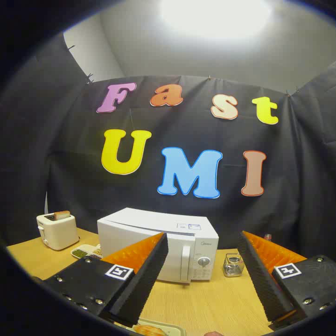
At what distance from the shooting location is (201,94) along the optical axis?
2.963 feet

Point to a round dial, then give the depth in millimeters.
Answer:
[204, 262], 370 millimeters

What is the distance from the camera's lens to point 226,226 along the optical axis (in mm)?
732

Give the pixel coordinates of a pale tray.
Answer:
(172, 329)

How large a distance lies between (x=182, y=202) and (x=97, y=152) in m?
0.636

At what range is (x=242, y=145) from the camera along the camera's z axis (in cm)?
78.7

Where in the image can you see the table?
(200, 303)

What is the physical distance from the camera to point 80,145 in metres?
0.913

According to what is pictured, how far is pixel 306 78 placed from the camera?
3.581 ft

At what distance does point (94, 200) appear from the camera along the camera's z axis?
842 millimetres

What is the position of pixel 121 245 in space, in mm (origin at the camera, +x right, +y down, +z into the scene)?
(-159, 264, 403)

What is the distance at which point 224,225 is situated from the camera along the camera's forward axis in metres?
0.736

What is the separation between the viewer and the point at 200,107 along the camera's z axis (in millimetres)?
880

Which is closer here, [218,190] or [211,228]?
[211,228]

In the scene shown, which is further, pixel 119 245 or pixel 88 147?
pixel 88 147

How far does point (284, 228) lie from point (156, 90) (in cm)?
133.4

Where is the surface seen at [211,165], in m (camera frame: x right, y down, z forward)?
(0.235, -0.017, 0.804)

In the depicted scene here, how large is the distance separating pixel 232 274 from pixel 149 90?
1.285 m

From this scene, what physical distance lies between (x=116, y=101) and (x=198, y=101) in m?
0.590
